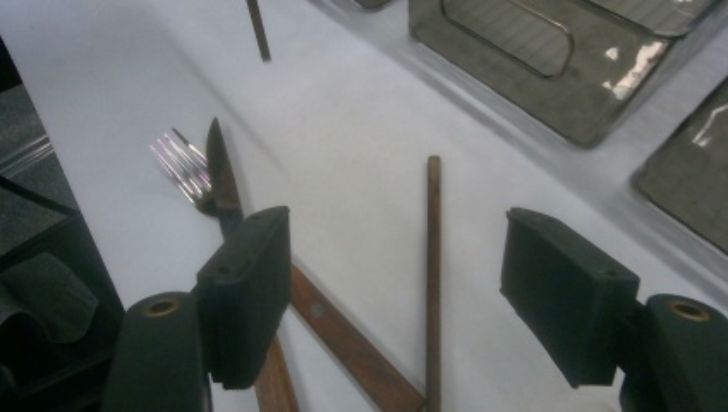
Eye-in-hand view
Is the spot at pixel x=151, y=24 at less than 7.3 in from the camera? no
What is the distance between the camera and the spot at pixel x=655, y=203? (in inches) About 7.5 in from the camera.
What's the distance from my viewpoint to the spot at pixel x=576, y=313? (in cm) I'd estimate 7.3 cm.
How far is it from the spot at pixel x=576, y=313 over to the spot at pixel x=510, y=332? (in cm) Best guess: 10.7 cm.
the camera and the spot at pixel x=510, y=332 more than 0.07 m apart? yes
